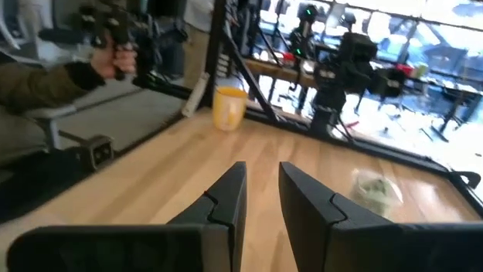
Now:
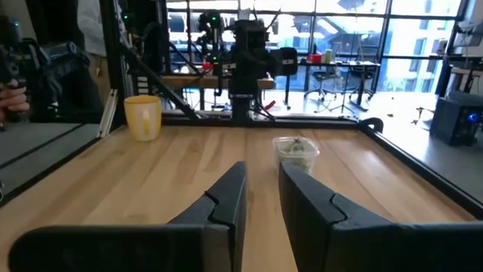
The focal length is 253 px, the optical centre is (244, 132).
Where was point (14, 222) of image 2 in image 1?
[118, 184]
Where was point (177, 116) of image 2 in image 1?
[256, 111]
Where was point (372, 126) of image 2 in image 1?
[465, 179]
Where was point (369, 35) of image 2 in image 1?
[479, 54]
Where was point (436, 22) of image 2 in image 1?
out of view
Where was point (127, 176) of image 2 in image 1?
[207, 165]
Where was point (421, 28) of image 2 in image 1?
out of view
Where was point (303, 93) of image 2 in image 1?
[377, 104]
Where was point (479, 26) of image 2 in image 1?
out of view
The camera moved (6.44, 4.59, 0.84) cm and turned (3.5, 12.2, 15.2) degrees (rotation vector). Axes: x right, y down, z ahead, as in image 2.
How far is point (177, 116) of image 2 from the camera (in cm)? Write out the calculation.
Same point in image 1: (256, 111)
Lens distortion: small
With the camera's turn undone = (256, 111) rotated by (-3.5, -12.2, -15.2) degrees = (198, 131)
Parallax in x = 198 − 177 = 21 px
Pixels from centre = 198 − 244 = -46 px
Depth = (focal length × move right − pixels from centre × move ahead) / parallax = (253 × 6.44 − (-46) × 0.84) / 21 = (1629.32 − (-38.64)) / 21 = 1667.96 / 21 = 79.4 cm
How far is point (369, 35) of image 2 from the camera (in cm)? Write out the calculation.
Same point in image 1: (479, 54)
Lens distortion: small
With the camera's turn undone = (479, 54) rotated by (-3.5, -12.2, -15.2) degrees = (370, 37)
Parallax in y = 37 − 35 = 2 px, too small to triangulate
Depth ≈ 411.0 cm
